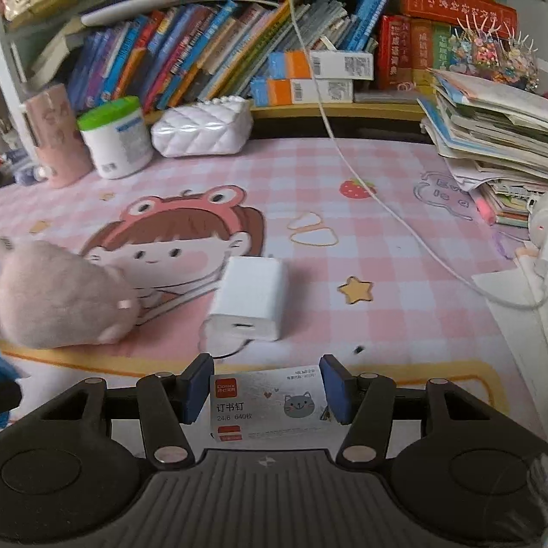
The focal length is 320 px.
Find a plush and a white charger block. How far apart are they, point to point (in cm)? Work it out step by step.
Plush: pixel (52, 297), depth ≈ 16.6 cm
White charger block: pixel (248, 304), depth ≈ 19.5 cm
Gap across the image ≈ 12.0 cm
Depth gap = 19.5 - 16.6 = 2.9 cm
Total distance = √(gap across the image² + depth gap²) = √(12.0² + 2.9²) = 12.3 cm
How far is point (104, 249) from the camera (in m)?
0.295
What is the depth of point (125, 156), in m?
0.381
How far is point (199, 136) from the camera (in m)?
0.366
